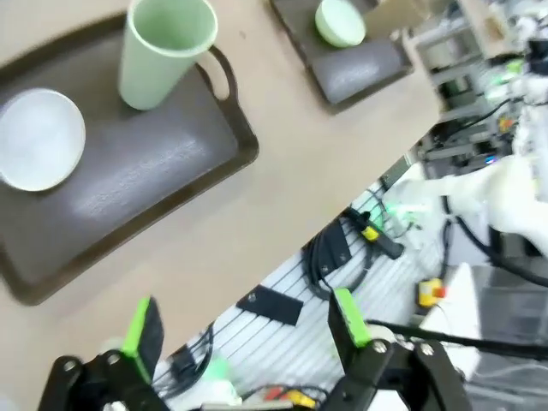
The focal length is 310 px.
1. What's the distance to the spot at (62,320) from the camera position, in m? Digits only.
0.311
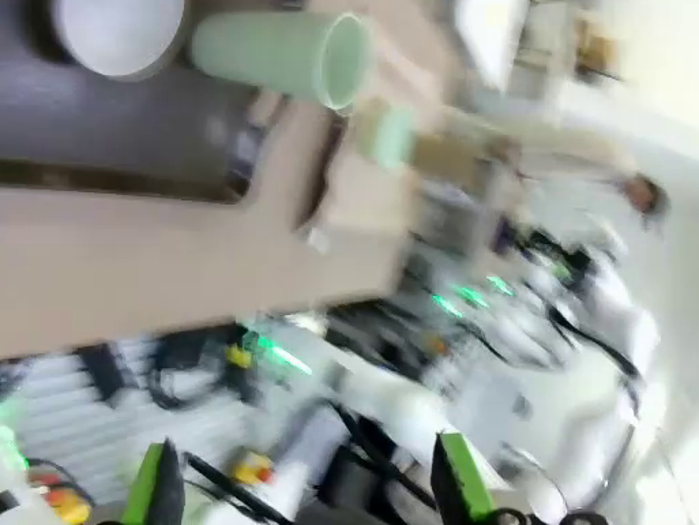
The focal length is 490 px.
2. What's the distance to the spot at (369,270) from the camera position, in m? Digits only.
1.081
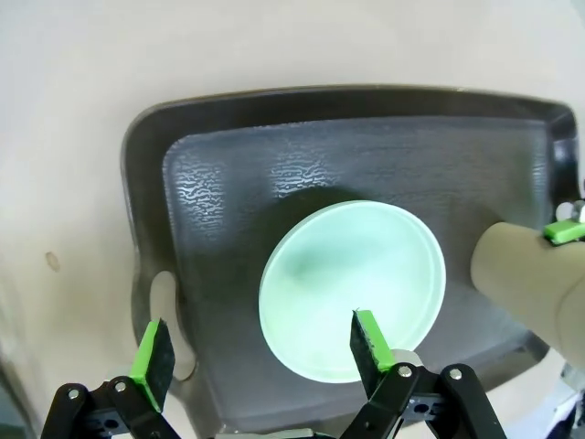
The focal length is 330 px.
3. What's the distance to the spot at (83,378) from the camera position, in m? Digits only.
0.225
